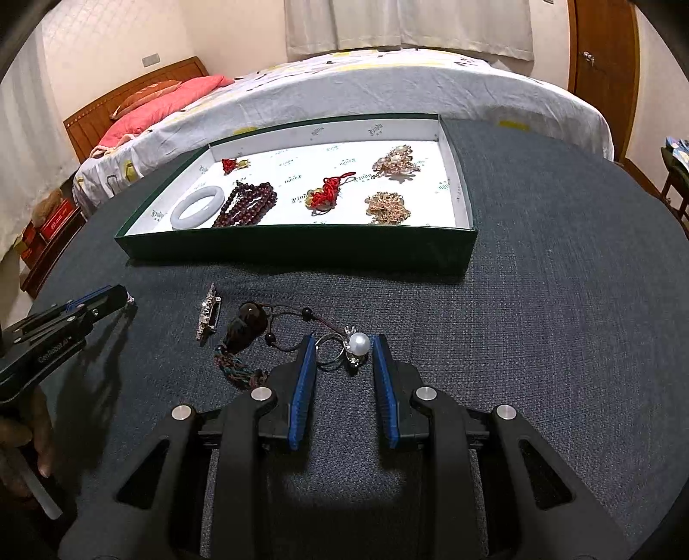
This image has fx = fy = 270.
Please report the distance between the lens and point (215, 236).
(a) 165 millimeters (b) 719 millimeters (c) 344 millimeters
a
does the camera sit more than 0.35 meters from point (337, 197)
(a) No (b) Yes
a
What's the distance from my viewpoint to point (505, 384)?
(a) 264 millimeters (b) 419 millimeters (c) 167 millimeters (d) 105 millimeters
d
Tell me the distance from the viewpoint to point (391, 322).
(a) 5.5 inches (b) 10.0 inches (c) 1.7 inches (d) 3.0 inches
a
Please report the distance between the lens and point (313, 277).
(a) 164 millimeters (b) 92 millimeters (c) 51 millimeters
a
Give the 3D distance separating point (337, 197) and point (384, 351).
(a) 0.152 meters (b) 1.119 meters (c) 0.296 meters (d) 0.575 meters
a
